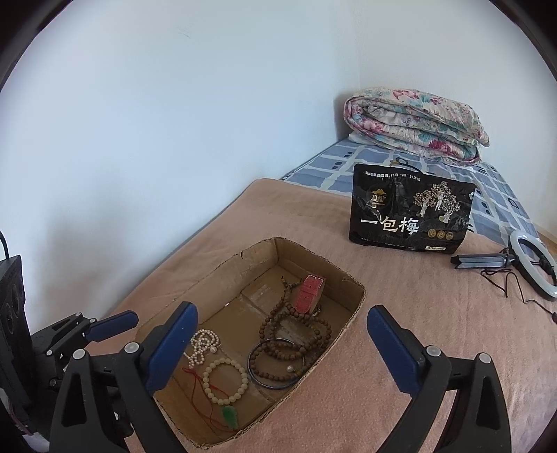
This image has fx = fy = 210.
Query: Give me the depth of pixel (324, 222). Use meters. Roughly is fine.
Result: 0.45 m
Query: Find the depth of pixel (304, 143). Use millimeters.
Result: 757 mm
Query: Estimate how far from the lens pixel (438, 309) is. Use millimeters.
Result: 254 mm
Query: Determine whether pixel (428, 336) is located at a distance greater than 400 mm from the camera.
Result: no
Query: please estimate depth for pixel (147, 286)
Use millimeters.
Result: 344 mm
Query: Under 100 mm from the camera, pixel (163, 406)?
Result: no
